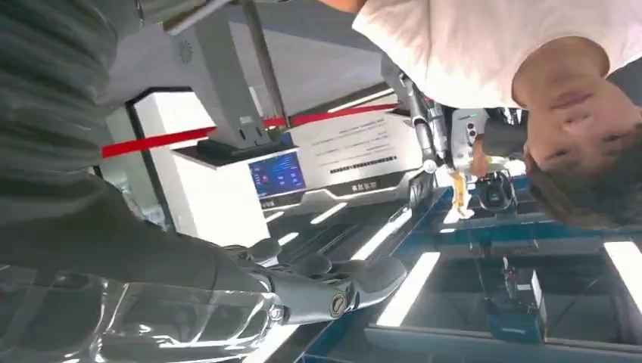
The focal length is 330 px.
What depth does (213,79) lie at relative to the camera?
137.6cm

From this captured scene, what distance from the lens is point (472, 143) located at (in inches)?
70.79

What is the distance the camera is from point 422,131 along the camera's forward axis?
1985 mm

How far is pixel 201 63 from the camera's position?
1.375 metres

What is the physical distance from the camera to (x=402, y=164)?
770.3 centimetres
